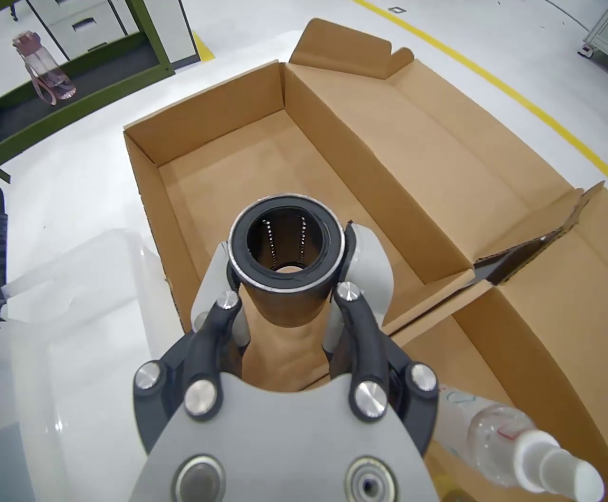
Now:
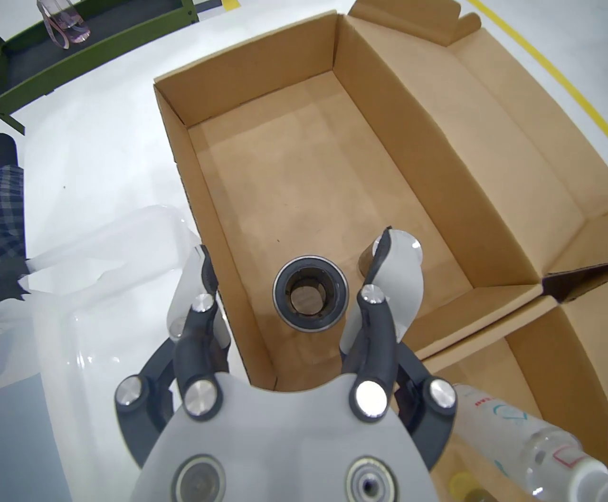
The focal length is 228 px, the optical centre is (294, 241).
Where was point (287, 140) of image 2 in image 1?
[247, 170]
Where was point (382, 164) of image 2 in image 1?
[332, 183]
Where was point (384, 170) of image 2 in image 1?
[334, 188]
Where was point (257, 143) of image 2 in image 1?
[220, 175]
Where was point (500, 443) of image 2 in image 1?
[451, 427]
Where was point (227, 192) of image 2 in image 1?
[193, 219]
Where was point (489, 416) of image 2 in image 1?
[442, 403]
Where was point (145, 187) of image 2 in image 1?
[119, 222]
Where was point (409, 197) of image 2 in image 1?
[358, 209]
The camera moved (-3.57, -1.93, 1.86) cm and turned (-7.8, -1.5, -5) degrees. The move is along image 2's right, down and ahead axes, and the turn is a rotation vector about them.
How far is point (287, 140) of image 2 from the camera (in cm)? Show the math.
Match in image 1: (247, 170)
Lens distortion: small
Without the rotation = (247, 170) rotated by (7.8, 1.5, 5) degrees = (259, 131)
Shift in x = 259 - 287 = -28 px
Pixels from centre = 259 - 294 = -35 px
Depth = (focal length * move right - pixels from centre * move ahead) / shift = (228 * (-3.57) - (-35) * 1.86) / (-28) = (-813.96 - (-65.1)) / (-28) = -748.86 / (-28) = 26.7 cm
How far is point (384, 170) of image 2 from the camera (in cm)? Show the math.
Match in image 1: (334, 188)
Lens distortion: small
Without the rotation = (334, 188) rotated by (7.8, 1.5, 5) degrees = (348, 158)
Shift in x = 348 - 384 = -36 px
Pixels from centre = 348 - 294 = 54 px
Depth = (focal length * move right - pixels from centre * move ahead) / shift = (228 * (-3.57) - 54 * 1.86) / (-36) = (-813.96 - 100.44) / (-36) = -914.4 / (-36) = 25.4 cm
